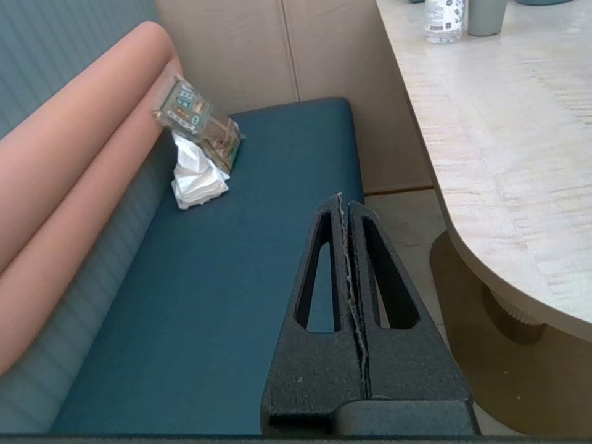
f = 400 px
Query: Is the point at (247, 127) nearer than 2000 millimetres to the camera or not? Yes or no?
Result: yes
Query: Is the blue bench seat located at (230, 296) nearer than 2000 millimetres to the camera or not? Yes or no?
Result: yes
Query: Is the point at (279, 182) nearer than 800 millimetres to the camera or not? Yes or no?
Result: no
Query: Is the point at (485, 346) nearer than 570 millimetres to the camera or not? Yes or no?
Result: no
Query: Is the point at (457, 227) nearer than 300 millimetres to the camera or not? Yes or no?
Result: no
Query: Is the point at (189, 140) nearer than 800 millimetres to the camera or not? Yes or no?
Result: no
